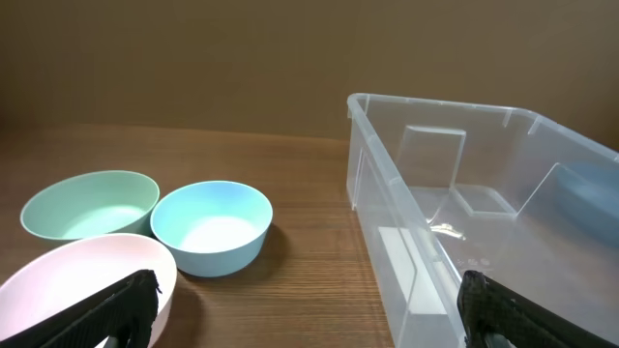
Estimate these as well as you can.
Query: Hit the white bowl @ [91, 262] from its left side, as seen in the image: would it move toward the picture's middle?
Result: Yes
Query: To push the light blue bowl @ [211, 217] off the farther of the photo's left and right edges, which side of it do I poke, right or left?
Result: Left
